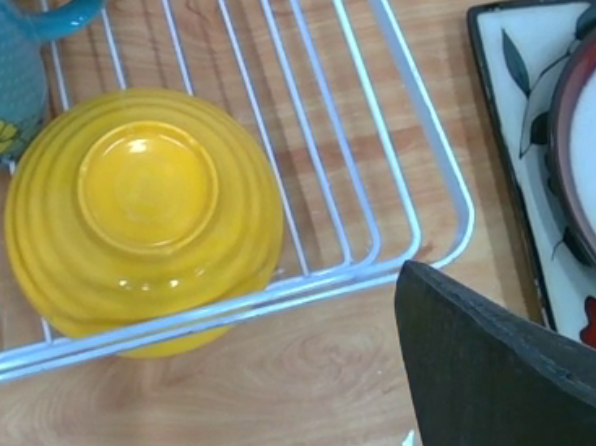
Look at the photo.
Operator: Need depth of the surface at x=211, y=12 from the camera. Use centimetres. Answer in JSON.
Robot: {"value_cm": 38.2}
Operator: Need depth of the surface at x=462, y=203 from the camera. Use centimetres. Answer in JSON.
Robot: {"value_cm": 25.4}
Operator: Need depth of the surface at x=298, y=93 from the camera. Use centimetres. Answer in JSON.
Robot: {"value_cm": 38.0}
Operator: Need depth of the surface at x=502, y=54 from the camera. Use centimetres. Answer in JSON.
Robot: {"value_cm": 39.3}
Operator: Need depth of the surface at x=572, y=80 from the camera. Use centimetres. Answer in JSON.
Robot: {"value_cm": 37.9}
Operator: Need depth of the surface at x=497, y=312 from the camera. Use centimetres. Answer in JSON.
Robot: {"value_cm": 12.0}
